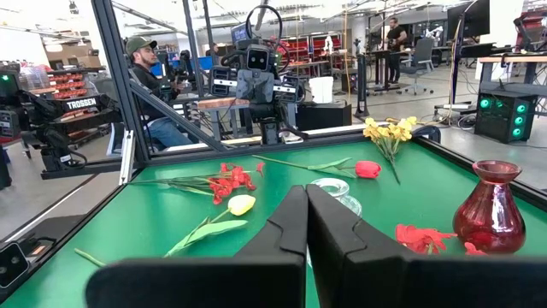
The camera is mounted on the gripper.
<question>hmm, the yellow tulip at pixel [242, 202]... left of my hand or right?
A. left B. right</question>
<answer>A</answer>
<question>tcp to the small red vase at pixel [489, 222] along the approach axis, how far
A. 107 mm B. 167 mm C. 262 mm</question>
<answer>B</answer>
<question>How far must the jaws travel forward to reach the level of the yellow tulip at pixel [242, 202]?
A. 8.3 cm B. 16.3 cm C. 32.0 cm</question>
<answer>C</answer>
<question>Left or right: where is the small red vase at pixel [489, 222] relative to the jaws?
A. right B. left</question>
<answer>A</answer>
